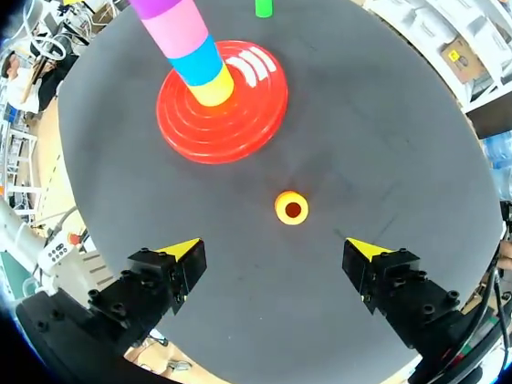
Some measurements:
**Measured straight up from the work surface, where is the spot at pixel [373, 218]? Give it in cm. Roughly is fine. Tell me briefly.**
Its height is 0 cm.

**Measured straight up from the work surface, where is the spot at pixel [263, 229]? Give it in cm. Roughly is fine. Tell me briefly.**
Its height is 0 cm.

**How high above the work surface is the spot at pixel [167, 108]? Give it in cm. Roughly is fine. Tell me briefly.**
It's 2 cm up.

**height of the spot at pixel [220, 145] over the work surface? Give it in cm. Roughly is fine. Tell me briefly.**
It's 2 cm up.

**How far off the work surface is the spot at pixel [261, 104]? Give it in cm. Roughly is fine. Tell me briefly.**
Its height is 2 cm.

